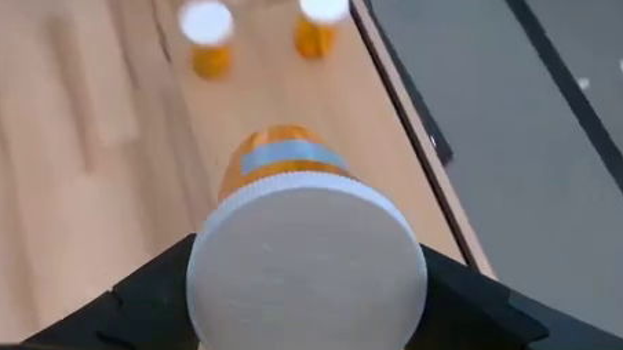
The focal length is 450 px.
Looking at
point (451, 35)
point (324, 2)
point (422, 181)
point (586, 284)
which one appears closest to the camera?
point (324, 2)

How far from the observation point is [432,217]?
427mm

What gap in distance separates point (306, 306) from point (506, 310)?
3.3cm

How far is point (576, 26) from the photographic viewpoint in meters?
1.703

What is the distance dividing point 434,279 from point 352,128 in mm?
364

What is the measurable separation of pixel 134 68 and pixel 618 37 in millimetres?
1804

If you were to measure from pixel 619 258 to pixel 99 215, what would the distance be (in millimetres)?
1519

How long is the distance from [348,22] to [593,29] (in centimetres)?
159.2

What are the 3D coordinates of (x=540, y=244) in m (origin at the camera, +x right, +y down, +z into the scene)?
(0.673, 0.206, 1.416)

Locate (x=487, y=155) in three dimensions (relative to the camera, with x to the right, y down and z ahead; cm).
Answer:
(54.6, -6.3, 148.8)

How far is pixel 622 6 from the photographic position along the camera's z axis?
1758mm

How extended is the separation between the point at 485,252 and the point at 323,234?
4.627ft

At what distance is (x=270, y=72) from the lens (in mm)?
451

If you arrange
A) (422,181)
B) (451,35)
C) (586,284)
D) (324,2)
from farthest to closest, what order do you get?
(451,35)
(586,284)
(422,181)
(324,2)

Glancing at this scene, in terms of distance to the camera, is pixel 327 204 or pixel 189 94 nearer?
pixel 327 204

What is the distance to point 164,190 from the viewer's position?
1.447 feet

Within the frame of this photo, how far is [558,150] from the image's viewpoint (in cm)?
153.0

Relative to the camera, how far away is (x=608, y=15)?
1737 millimetres

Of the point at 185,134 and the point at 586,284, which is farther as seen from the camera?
the point at 586,284

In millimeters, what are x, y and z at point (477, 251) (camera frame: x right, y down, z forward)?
(155, 72, 446)

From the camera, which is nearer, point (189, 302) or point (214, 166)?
point (189, 302)

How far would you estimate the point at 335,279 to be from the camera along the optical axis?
0.083 meters

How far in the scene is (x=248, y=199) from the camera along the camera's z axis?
0.256ft
